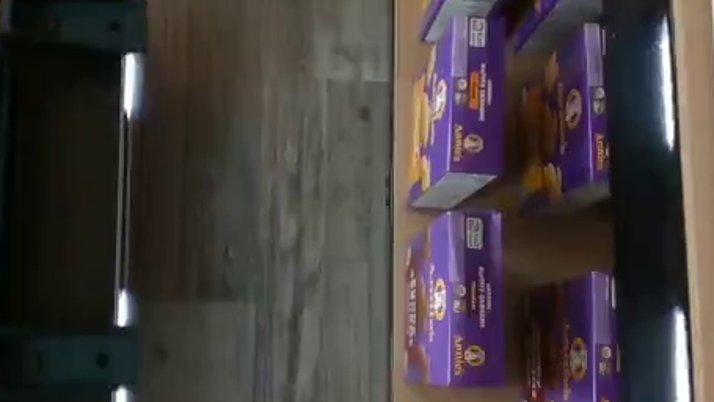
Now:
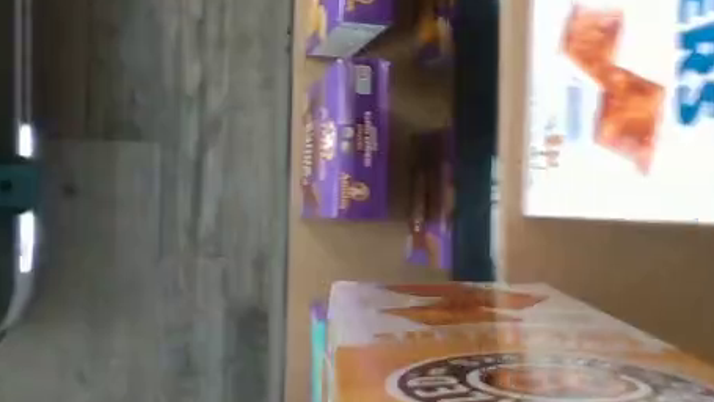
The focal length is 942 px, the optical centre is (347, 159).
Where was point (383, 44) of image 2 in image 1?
[491, 194]
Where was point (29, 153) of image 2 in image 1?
[127, 322]
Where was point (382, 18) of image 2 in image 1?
[491, 167]
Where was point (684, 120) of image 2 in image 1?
out of view
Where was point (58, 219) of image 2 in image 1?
[149, 386]
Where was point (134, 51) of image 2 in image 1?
[229, 207]
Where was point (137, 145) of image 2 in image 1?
[231, 305]
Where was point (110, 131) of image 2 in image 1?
[204, 290]
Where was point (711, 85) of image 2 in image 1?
out of view
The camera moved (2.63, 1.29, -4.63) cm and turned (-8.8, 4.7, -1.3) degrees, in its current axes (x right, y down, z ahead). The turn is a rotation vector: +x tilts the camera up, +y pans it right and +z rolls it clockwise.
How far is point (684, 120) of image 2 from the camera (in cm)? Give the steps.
Same point in image 1: out of view, so can't triangulate
Depth by eye ~ 24.8 cm
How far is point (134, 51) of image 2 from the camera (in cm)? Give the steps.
Same point in image 1: (229, 207)
Lens distortion: small
Without the rotation = (229, 207) rotated by (8.8, -4.7, 1.3) degrees = (149, 58)
Disparity in x = 149 - 134 = 15 px
Pixels from centre = 149 - 347 = -198 px
Depth = (focal length * move right - pixels from centre * move ahead) / disparity = (942 * 2.63 - (-198) * (-4.63)) / 15 = (2477.46 - 916.74) / 15 = 1560.72 / 15 = 104.0 cm
